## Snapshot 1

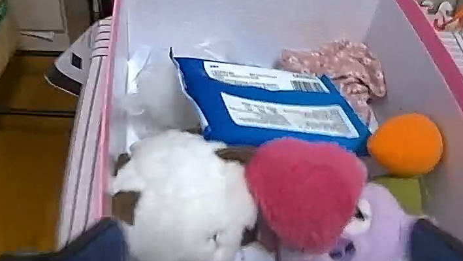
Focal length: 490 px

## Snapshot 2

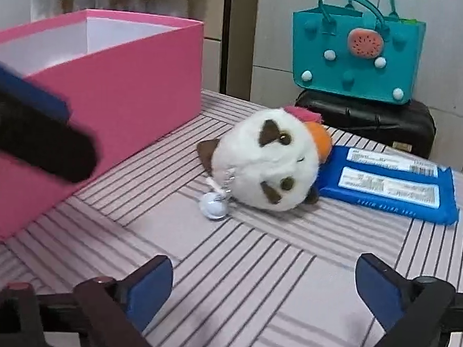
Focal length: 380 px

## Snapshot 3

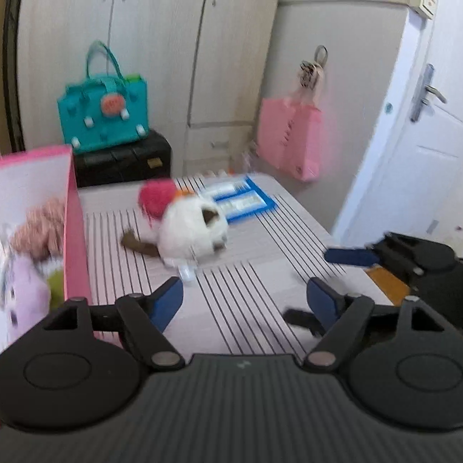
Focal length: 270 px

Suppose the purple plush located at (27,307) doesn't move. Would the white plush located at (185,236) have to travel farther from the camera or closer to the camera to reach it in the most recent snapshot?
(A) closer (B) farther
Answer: A
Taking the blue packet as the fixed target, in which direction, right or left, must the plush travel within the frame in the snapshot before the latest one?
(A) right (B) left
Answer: A
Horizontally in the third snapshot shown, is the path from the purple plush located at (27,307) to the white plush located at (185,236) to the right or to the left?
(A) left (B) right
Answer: B
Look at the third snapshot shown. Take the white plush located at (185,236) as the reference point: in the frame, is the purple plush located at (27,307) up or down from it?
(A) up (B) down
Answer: B
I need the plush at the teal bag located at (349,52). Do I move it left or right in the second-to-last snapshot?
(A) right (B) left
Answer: A
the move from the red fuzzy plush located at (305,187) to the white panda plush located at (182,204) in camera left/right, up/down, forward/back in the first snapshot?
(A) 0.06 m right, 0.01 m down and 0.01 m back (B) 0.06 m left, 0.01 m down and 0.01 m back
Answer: B
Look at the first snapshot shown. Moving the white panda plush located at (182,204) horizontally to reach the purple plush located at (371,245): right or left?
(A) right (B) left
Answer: A
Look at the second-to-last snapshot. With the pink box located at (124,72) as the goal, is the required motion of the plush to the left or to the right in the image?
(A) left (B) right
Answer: A
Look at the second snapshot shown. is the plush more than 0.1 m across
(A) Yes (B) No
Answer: B
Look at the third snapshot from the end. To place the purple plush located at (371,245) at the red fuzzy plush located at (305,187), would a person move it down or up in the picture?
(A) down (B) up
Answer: B
